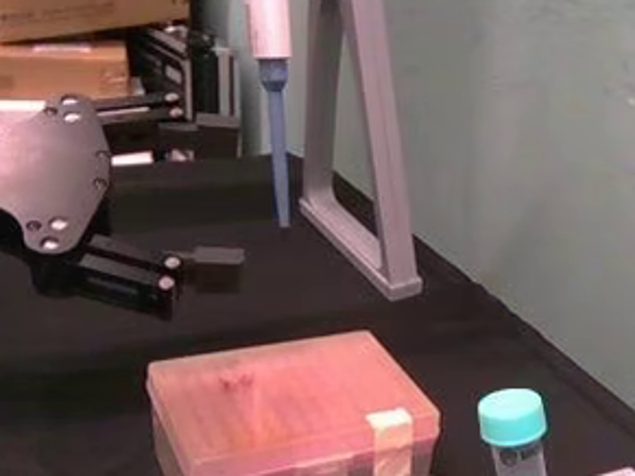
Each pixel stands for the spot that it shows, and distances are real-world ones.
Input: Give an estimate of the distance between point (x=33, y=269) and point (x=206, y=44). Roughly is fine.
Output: ~127 cm
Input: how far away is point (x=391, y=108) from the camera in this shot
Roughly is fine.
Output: ~58 cm
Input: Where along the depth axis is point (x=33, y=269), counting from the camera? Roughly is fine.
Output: ~33 cm
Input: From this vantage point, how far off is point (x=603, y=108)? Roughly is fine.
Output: ~85 cm
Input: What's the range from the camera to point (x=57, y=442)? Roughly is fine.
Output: ~43 cm
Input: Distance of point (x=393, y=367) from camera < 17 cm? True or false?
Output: false
